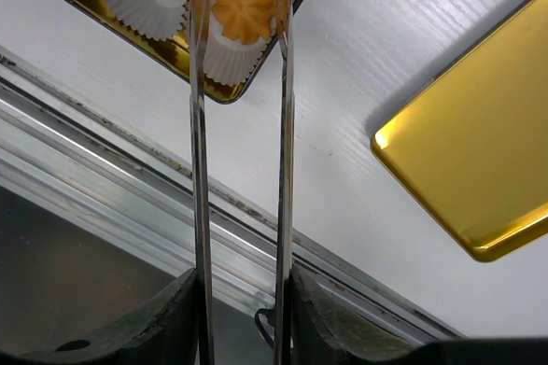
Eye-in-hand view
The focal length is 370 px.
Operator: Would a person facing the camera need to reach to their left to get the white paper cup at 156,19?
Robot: No
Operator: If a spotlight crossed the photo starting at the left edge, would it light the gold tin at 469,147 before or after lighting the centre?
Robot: After
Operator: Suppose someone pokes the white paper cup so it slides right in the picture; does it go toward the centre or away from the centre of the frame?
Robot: Toward the centre
